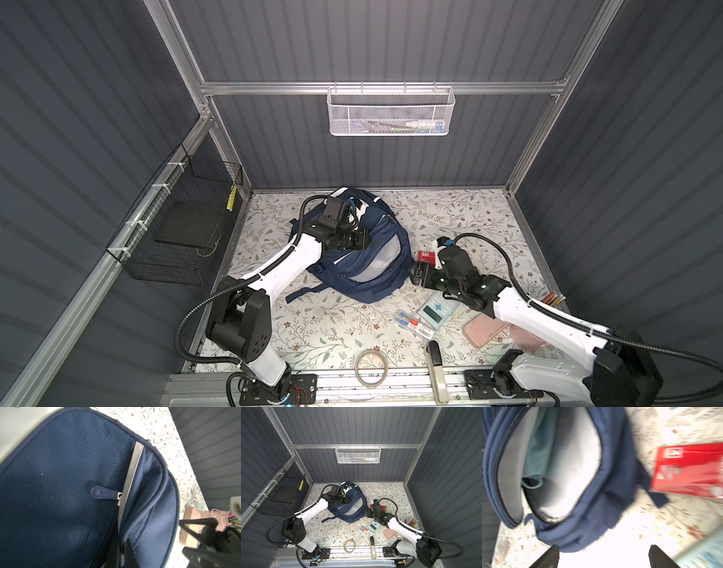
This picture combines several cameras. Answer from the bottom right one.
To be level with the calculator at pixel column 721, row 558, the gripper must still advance 18 mm.
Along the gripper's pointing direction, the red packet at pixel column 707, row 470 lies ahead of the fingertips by 87 mm.
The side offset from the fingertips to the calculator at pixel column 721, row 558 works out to 143 mm to the right.
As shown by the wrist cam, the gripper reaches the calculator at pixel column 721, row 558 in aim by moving down.
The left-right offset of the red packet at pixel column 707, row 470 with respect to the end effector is 152 mm to the right.
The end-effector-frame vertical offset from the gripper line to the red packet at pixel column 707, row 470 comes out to 42 mm up.
